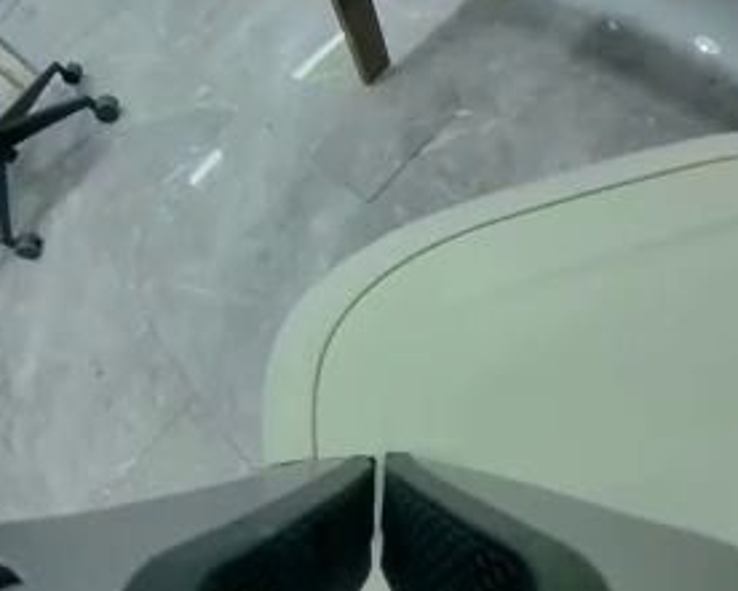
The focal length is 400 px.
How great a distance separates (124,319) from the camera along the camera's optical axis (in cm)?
70.3

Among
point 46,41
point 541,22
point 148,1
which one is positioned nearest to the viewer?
point 541,22

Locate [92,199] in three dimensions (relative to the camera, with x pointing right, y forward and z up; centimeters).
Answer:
(-65.1, 82.3, 21.2)

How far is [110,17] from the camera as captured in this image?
1111mm

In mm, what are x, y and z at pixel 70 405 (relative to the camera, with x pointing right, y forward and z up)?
(-592, 697, -228)

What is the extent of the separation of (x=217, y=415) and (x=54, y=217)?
0.715 metres

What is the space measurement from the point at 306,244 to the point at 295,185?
4.50 inches

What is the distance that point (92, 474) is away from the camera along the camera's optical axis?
647 millimetres

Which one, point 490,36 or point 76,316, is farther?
point 76,316

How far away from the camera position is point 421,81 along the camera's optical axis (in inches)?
25.35

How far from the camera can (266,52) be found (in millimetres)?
784

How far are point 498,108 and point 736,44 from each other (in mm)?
359

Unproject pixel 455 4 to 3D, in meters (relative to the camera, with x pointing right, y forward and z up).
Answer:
(0.172, 0.675, 0.587)

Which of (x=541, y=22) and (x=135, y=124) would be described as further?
(x=135, y=124)

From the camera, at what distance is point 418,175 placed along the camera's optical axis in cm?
59.9

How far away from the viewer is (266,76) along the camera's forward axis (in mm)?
759

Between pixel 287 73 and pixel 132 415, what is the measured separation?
2.360 ft

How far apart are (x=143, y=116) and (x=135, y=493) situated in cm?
81.9

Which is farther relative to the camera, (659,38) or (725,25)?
(659,38)

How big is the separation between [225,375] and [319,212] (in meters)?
0.298

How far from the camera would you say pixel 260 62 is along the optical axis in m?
0.777

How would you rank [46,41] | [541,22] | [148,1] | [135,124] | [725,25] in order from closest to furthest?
[725,25], [541,22], [135,124], [148,1], [46,41]

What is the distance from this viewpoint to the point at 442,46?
2.143ft
